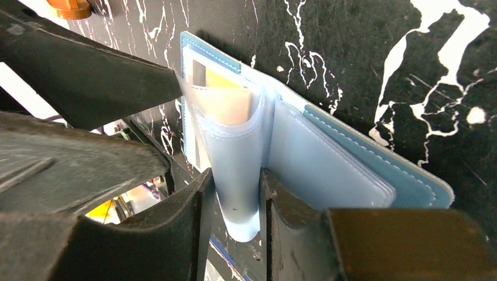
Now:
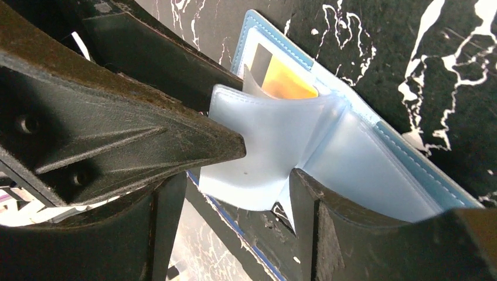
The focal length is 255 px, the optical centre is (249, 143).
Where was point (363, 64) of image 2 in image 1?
[331, 106]
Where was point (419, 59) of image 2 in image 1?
[387, 105]
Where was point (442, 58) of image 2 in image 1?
[410, 106]
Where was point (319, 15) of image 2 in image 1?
[282, 52]
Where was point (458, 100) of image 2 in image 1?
[431, 151]
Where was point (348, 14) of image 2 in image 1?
[311, 53]
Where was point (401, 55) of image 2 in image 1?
[368, 99]
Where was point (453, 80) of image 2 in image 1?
[424, 129]
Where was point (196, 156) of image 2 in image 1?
moved
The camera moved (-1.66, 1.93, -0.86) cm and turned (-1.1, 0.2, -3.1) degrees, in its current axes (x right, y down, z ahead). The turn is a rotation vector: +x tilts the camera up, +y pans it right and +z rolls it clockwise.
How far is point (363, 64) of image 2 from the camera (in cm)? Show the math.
Match in image 1: (331, 106)
Lens distortion: small
With the camera's turn undone = (331, 106) rotated by (1.1, -0.2, 3.1) degrees = (332, 106)
Parallax in y = 106 − 64 = 42 px
Pixels from centre = 106 − 143 = -37 px
Depth = (focal length × move down − pixels from centre × move ahead) / parallax = (255 × 1.93 − (-37) × (-0.86)) / 42 = (492.15 − 31.82) / 42 = 460.33 / 42 = 11.0 cm
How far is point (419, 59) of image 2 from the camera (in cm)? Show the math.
Match in image 1: (387, 105)
Lens distortion: small
With the camera's turn undone = (387, 105) rotated by (1.1, -0.2, 3.1) degrees = (388, 108)
Parallax in y = 108 − 59 = 49 px
Pixels from centre = 108 − 143 = -35 px
Depth = (focal length × move down − pixels from centre × move ahead) / parallax = (255 × 1.93 − (-35) × (-0.86)) / 49 = (492.15 − 30.1) / 49 = 462.05 / 49 = 9.4 cm
